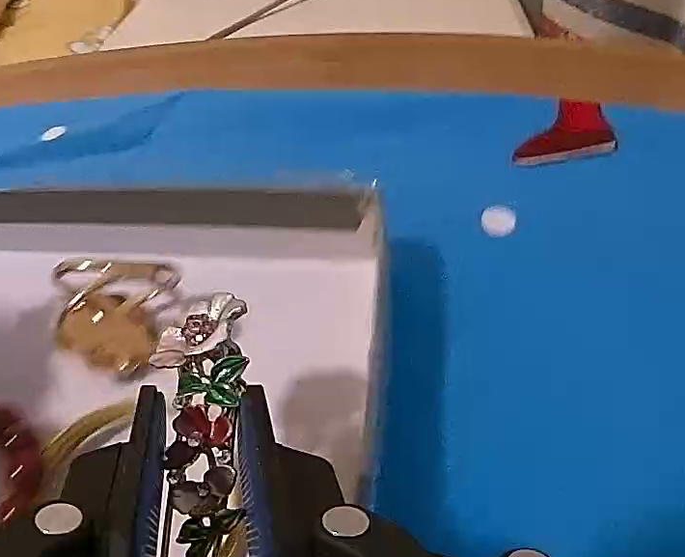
Point <522, 110> sits 25cm from the camera.
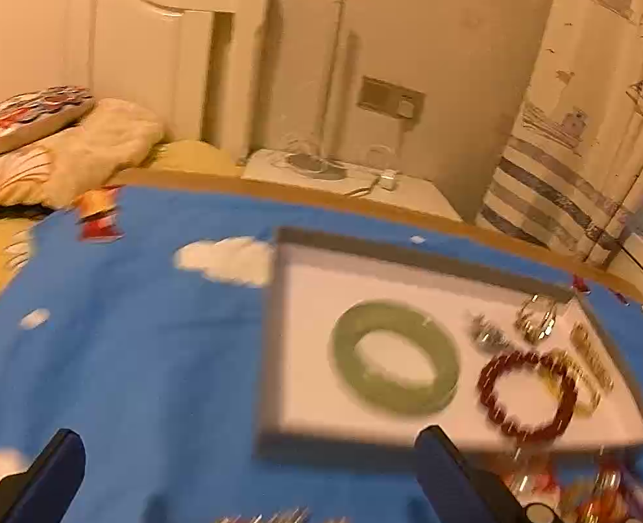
Point <448, 124> sits 105cm from the camera.
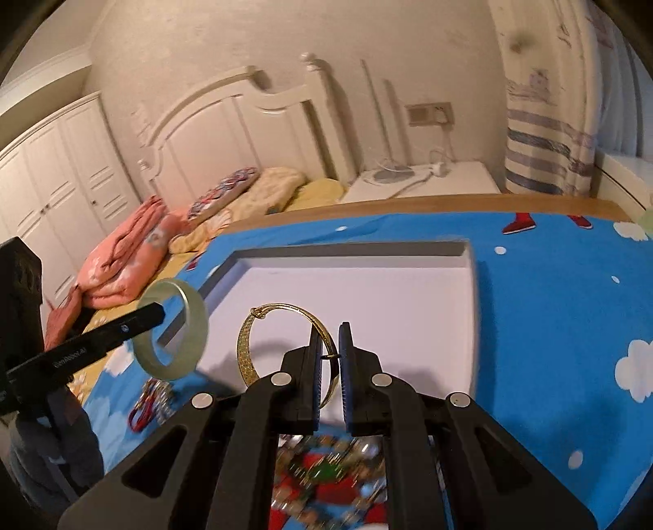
Point <117, 203> sits 157cm from the camera.
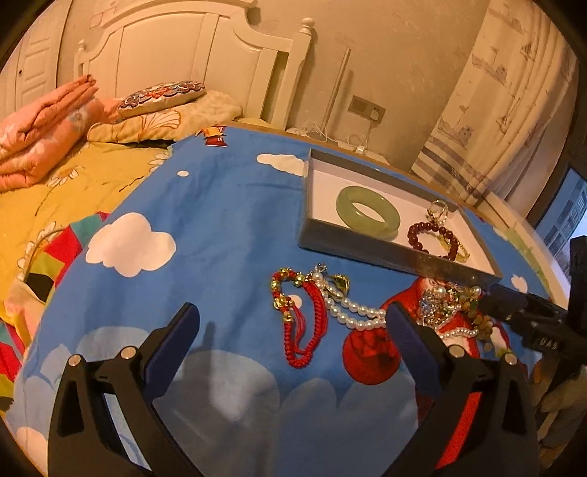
Point <321, 416> sits 10cm from the camera.
